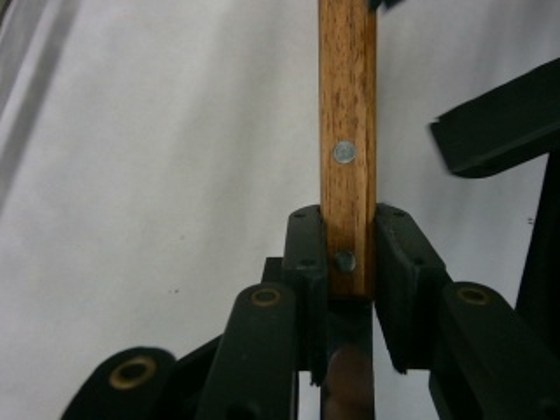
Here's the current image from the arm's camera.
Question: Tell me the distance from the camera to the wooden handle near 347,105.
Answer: 8.5 cm

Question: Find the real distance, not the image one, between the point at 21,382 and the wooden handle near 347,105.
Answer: 15.9 cm

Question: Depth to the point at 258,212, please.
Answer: 15.9 cm

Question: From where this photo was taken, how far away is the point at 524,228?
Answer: 15.8 cm

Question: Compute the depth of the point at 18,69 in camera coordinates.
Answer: 16.6 cm

